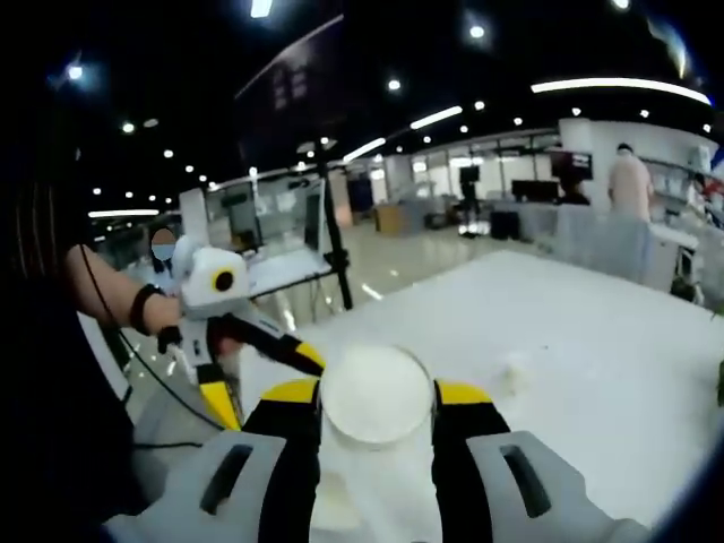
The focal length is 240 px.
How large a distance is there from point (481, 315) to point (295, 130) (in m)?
0.710

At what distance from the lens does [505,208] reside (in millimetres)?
3857

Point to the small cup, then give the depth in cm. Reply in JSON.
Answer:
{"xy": [517, 370], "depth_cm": 28.3}

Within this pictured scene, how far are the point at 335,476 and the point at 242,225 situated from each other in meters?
5.766

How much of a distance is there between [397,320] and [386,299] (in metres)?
0.143

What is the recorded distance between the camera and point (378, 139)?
4.745 m

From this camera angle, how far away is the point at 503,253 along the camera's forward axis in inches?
40.95

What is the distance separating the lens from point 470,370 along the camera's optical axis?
41.0 centimetres

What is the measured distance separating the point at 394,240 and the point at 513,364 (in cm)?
495.8

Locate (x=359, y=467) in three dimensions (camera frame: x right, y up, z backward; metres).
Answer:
(-0.022, -0.267, -0.256)

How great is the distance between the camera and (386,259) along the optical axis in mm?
4101

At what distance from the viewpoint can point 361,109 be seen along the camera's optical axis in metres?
0.465

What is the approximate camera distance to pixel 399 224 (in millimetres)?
5015

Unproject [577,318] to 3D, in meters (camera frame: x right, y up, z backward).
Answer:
(0.534, -0.113, -0.459)

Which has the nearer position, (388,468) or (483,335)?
(388,468)

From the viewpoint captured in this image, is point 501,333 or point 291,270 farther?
point 291,270

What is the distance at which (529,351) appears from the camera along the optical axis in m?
0.413

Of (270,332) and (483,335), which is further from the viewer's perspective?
(483,335)
